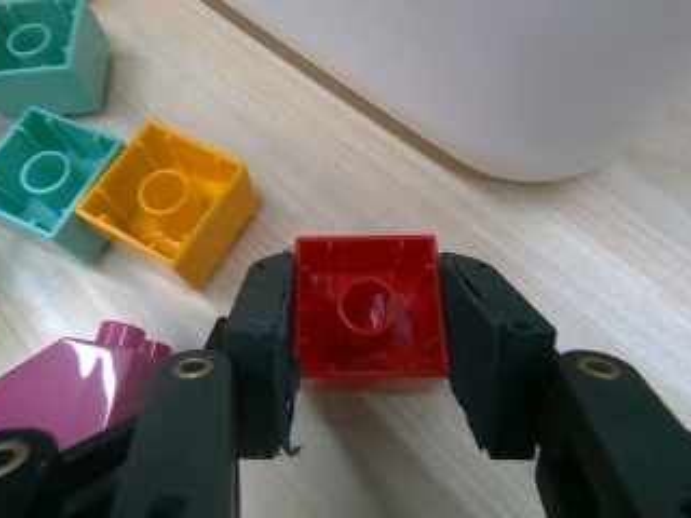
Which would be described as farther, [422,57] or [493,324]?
[422,57]

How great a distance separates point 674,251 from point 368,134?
3.63 inches

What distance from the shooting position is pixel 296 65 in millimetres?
160

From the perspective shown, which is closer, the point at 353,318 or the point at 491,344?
the point at 491,344

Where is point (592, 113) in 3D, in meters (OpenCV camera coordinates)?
(0.052, -0.031, 0.102)

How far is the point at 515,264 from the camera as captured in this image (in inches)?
5.12

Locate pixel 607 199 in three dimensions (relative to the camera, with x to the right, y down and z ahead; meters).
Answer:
(0.076, -0.017, 0.138)

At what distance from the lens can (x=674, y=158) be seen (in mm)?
143

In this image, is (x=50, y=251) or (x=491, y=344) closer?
(x=491, y=344)

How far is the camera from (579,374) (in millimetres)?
67

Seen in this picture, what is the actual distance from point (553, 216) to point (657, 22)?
0.062 metres

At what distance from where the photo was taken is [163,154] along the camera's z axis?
12.5 centimetres

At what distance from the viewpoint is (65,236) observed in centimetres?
11.4

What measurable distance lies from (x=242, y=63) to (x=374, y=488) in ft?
0.454

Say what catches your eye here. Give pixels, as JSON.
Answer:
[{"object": "magenta sloped block", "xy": [63, 389]}]

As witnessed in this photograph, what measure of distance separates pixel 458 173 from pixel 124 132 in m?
0.107

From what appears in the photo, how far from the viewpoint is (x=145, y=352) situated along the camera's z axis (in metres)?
0.096

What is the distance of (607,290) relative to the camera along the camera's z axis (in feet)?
0.417
